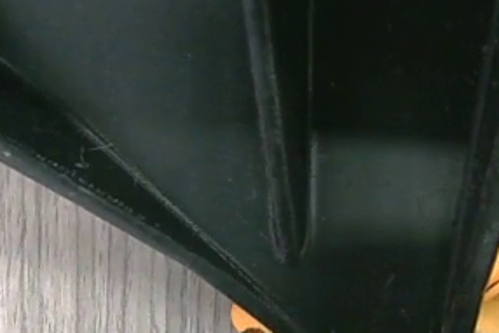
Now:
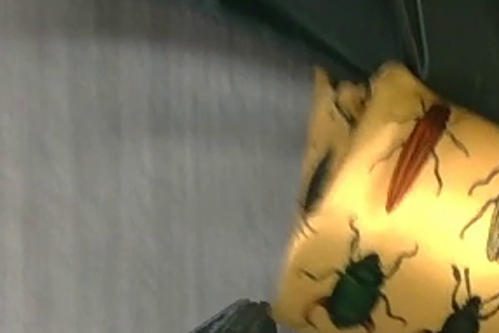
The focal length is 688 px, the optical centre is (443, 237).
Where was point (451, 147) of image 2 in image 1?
moved
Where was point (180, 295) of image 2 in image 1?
out of view
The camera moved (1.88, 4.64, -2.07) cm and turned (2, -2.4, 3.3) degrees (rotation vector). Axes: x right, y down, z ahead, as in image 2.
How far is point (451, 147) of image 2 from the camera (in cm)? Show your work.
Match in image 1: it moved, so can't triangulate
Depth by eye ≈ 12.5 cm
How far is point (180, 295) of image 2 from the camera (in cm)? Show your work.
Match in image 1: out of view, so can't triangulate
Depth by eye ≈ 17.3 cm
